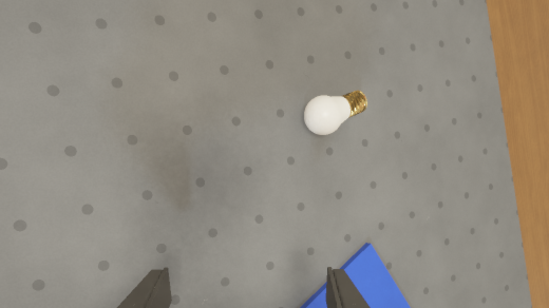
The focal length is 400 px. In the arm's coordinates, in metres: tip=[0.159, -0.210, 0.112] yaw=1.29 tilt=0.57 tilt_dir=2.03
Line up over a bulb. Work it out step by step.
Bulb: at (333, 111)
Where the gripper would land: (208, 263)
Gap right in the image ≈ 0.065 m
Gap up in the image ≈ 0.083 m
Image right, in the arm's axes = (cos(yaw), sin(yaw)) = (cos(1.29), sin(1.29)) = (0.277, 0.961)
Image up, in the arm's axes = (-sin(yaw), cos(yaw)) = (-0.961, 0.277)
Move = gap right · image right + gap up · image up = 0.065 · (0.277, 0.961) + 0.083 · (-0.961, 0.277) = (-0.062, 0.085) m
Goal = tip + move = (0.159, -0.210) + (-0.062, 0.085) = (0.097, -0.125) m
Distance to move = √((-0.062)² + 0.085²) = 0.105 m
Lined up to begin with (within 0.02 m)? 0.105 ≥ 0.02, so no
